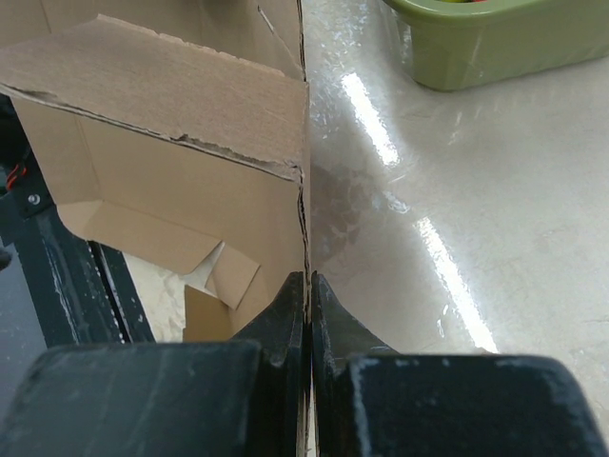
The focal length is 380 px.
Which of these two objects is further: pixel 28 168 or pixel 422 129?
pixel 28 168

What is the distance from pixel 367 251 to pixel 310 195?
0.286ft

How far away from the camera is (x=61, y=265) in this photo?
0.489m

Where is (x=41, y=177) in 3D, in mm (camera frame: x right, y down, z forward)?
(-363, -76, 496)

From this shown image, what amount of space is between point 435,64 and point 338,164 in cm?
13.9

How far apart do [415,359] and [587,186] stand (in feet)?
1.318

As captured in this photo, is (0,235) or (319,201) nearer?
(319,201)

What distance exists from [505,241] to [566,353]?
11.6cm

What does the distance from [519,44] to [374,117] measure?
15.5cm

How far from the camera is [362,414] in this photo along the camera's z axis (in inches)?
1.26

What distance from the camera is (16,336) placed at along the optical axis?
50.1 cm

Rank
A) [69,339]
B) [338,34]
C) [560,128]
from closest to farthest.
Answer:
[560,128] → [338,34] → [69,339]

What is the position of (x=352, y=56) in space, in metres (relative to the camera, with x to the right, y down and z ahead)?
(0.044, -0.194, 0.407)

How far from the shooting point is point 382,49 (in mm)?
400

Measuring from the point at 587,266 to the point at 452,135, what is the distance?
0.175 m

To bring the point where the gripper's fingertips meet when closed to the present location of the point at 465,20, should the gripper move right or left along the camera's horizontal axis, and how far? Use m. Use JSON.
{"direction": "right", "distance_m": 0.094}

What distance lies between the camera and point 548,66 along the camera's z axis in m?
0.326

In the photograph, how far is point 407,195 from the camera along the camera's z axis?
0.386m

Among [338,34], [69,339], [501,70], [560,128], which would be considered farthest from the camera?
[69,339]

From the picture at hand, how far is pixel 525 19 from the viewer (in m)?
0.234

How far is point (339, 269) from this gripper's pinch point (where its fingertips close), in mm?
253

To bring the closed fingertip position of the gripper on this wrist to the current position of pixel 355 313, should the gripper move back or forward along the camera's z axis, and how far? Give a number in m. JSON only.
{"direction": "forward", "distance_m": 0.244}

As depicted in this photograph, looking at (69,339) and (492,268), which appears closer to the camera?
(492,268)

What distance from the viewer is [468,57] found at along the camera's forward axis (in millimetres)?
284

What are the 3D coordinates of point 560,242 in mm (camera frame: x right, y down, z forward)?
(234, 7, 348)

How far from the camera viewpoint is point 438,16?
0.224 m

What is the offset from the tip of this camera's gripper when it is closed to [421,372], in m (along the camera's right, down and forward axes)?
(0.011, -0.006, -0.117)
